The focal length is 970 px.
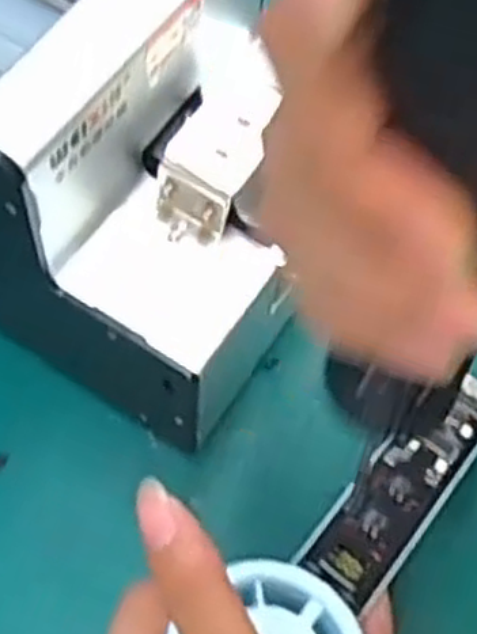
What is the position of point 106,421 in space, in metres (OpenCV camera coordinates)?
(-0.050, 0.039, 0.373)

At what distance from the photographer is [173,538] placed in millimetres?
250

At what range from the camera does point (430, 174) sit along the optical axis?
0.164m

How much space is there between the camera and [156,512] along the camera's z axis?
0.829 feet

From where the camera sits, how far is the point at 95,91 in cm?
25.7

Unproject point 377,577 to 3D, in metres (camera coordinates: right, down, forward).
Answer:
(0.042, 0.079, 0.309)

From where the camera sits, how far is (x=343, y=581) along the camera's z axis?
0.304 metres

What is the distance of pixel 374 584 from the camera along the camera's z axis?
308mm

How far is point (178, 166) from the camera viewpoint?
0.290 metres

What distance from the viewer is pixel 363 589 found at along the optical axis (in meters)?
0.308

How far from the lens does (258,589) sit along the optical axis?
28.3 cm
